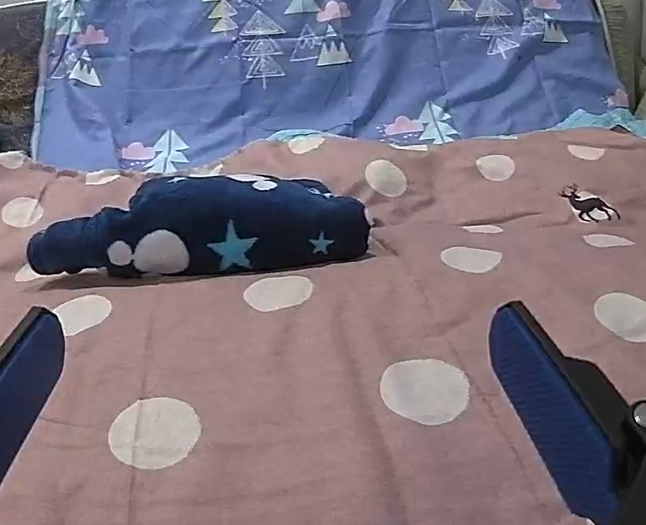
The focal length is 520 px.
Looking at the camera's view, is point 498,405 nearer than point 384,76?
Yes

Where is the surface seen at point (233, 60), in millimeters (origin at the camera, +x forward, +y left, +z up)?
(1085, 199, 451)

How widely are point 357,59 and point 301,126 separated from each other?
208 mm

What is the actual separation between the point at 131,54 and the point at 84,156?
0.284m

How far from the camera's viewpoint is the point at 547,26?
1.134 m

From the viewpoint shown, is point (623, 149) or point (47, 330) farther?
point (623, 149)

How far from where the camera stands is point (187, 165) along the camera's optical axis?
102.4 centimetres

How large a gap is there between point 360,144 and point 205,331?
50.8 cm

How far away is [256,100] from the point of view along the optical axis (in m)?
1.094

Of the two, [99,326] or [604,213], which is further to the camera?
[604,213]

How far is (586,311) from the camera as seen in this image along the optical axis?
420 millimetres

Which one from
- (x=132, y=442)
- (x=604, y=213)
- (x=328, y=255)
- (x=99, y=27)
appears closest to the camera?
(x=132, y=442)

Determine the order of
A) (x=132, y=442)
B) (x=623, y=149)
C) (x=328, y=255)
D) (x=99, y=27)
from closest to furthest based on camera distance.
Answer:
(x=132, y=442)
(x=328, y=255)
(x=623, y=149)
(x=99, y=27)

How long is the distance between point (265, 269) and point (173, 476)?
28.6 cm

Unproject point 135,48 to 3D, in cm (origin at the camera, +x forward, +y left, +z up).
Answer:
(106.7, 43.5, 48.7)

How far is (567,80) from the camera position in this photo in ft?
3.684

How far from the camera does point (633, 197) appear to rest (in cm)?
72.5

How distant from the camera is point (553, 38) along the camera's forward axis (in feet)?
3.719

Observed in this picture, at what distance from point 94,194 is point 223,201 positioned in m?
0.356

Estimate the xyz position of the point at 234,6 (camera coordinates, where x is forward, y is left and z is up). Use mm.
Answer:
(1075, 201, 588)

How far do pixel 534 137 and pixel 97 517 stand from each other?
0.918 m

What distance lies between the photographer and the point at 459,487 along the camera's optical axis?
11.74 inches

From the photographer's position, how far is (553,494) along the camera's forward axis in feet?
0.927
